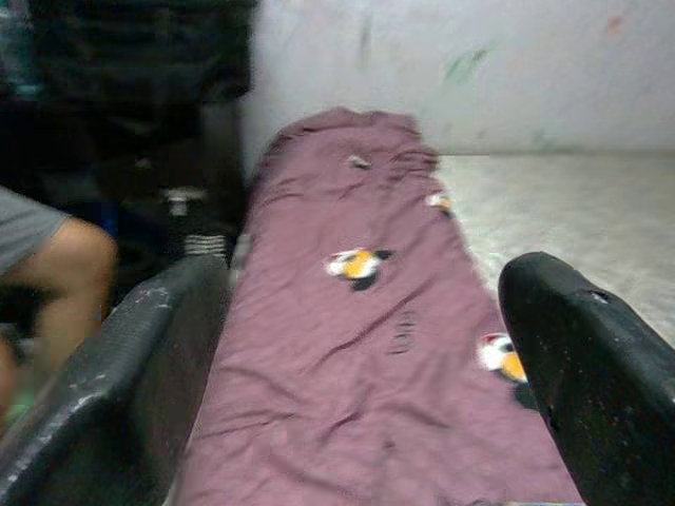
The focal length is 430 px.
the spot at pixel x=558, y=232 observed depth (inches) ... 35.8
the spot at pixel x=328, y=169 observed depth (inches) ... 42.6
the spot at pixel x=117, y=92 observed depth (inches) ... 34.9
the spot at pixel x=328, y=441 observed depth (inches) ... 18.3
the spot at pixel x=186, y=51 observed depth (inches) ... 34.1
